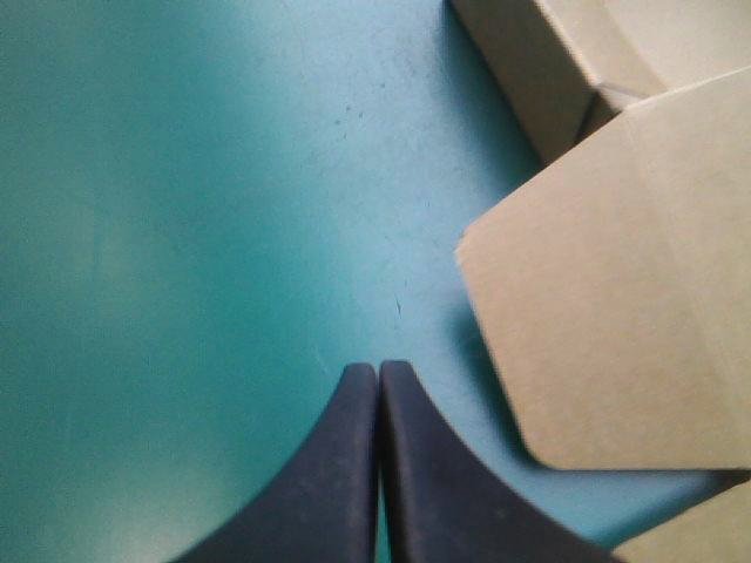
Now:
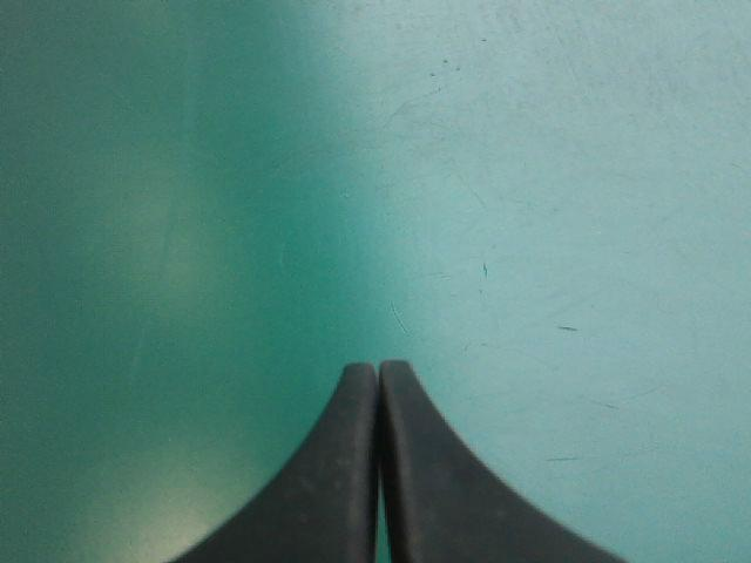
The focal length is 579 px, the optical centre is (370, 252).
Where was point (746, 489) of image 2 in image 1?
[635, 486]
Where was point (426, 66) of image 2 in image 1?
[331, 112]
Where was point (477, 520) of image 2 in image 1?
on the gripper
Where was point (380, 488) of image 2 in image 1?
on the gripper
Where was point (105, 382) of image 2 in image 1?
[38, 453]
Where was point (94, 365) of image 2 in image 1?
[26, 437]
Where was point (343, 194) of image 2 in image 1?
[261, 243]
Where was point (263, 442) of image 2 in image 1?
[202, 495]
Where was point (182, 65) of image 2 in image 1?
[90, 122]
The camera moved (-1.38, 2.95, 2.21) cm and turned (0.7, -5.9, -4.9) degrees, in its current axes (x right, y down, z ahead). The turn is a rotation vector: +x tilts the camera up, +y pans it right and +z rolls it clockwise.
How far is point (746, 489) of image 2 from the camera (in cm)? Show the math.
In image 1: (635, 486)
Lens distortion: small
Without the rotation = (635, 486) rotated by (-0.7, 5.9, 4.9) degrees = (689, 533)
Disparity in x = 689 - 746 = -57 px
Pixels from centre = 689 - 370 = 319 px
Depth = (focal length * move right - pixels from centre * move ahead) / disparity = (579 * (-1.38) - 319 * 2.21) / (-57) = (-799.02 - 704.99) / (-57) = -1504.01 / (-57) = 26.4 cm
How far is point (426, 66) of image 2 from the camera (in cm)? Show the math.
In image 1: (331, 112)
Lens distortion: small
Without the rotation = (331, 112) rotated by (-0.7, 5.9, 4.9) degrees = (402, 119)
Disparity in y = 119 - 66 = 53 px
Pixels from centre = 119 - 252 = -133 px
Depth = (focal length * move down - pixels from centre * move ahead) / disparity = (579 * 2.95 - (-133) * 2.21) / 53 = (1708.05 - (-293.93)) / 53 = 2001.98 / 53 = 37.8 cm
